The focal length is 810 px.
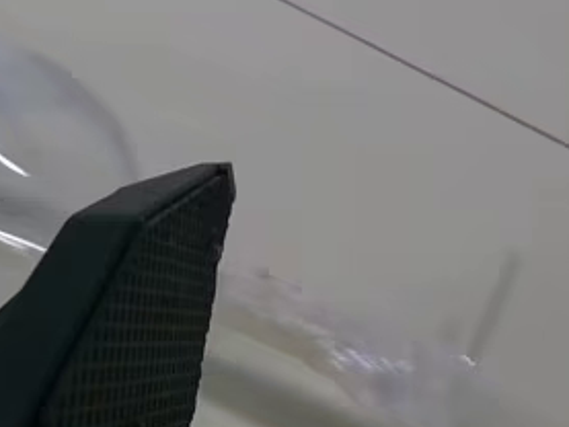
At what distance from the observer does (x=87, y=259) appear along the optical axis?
0.075 metres

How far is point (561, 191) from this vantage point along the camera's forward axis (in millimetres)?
286

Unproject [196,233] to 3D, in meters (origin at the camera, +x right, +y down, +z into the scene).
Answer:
(-0.009, 0.002, 0.093)

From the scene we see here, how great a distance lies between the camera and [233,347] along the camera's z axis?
0.202 m

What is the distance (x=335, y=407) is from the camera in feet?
0.629

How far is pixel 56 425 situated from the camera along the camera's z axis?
0.063 metres

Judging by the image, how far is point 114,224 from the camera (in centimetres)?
7.9

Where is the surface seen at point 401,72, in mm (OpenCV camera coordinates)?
(49, -59, 334)

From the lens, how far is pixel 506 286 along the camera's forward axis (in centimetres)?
23.8

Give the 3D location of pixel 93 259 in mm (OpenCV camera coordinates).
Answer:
(-16, 4, 75)

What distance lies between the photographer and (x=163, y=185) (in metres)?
0.094

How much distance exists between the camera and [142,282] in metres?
0.077
